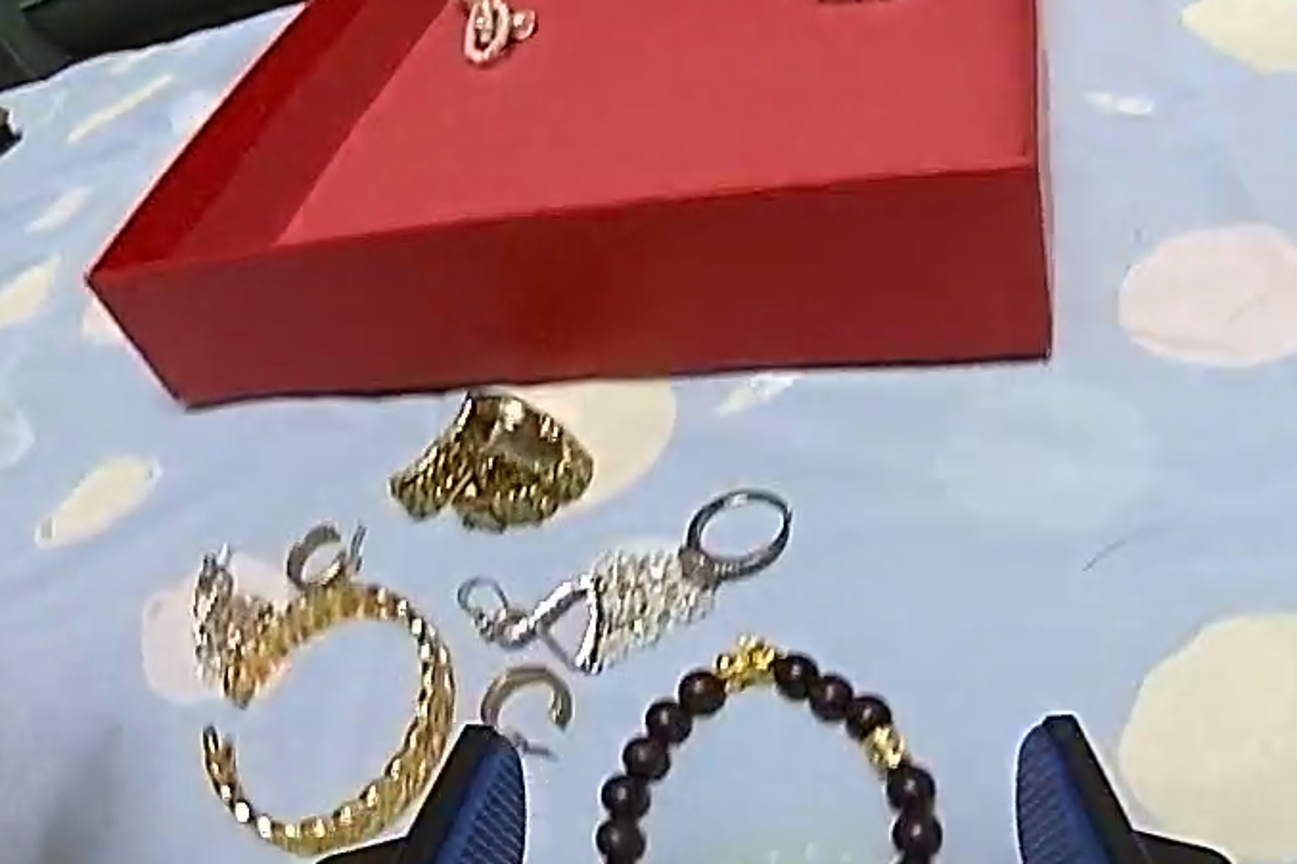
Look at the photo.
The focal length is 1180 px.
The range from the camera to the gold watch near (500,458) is 251 mm.
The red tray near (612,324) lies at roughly 254 mm from the camera.
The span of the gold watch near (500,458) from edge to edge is 31 mm.
